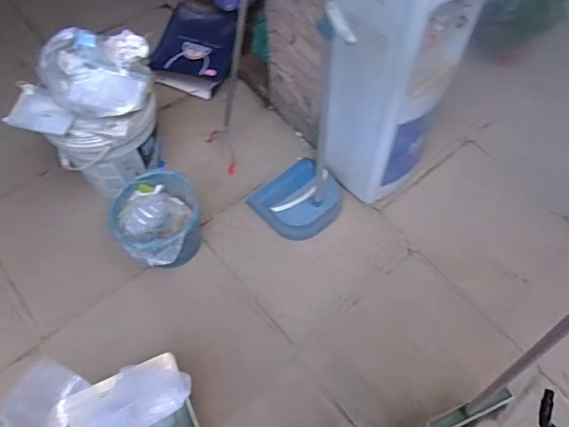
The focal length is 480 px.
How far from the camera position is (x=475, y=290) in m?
1.497

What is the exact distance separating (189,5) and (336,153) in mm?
1034

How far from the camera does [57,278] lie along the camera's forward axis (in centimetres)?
154.8

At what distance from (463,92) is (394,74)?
89.7 centimetres

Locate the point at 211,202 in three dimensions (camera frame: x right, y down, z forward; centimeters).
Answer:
(-24.1, -3.9, 165.7)

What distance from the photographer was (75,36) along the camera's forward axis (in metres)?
1.247

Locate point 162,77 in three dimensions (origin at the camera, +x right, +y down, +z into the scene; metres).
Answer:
(-0.454, -0.516, 1.822)

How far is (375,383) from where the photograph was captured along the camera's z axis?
135.4cm

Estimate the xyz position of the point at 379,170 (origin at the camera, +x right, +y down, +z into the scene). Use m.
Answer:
(0.298, -0.134, 1.462)

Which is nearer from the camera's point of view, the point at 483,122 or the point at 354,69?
the point at 354,69

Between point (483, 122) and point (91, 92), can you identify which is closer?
point (91, 92)

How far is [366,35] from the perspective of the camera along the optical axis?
1.109m

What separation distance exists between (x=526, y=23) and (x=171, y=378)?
66.83 inches

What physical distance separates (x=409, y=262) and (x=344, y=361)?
38.1cm

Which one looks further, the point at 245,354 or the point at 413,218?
the point at 413,218

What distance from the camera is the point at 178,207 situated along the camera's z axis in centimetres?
142.7

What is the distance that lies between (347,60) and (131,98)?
0.576 meters

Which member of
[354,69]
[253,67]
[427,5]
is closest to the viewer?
[427,5]

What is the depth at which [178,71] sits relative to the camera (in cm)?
181.9

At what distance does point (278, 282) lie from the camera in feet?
4.935

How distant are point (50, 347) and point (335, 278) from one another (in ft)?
2.665

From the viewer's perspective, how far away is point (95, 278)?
155.1 cm

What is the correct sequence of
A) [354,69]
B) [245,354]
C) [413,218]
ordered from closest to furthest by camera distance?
[354,69] → [245,354] → [413,218]
